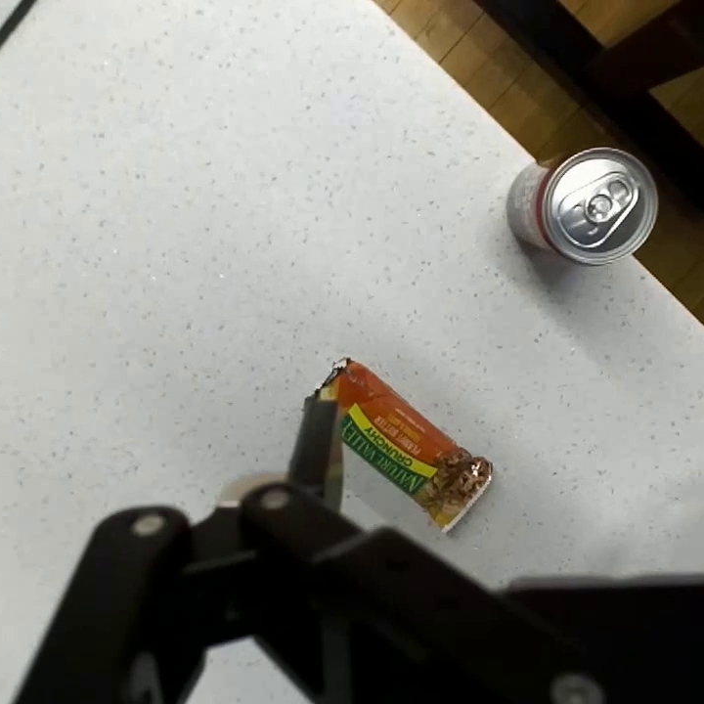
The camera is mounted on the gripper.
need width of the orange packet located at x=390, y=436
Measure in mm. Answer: about 43 mm
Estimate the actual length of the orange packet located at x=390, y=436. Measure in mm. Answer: about 121 mm
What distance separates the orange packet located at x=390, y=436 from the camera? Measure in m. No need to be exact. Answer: about 0.44 m
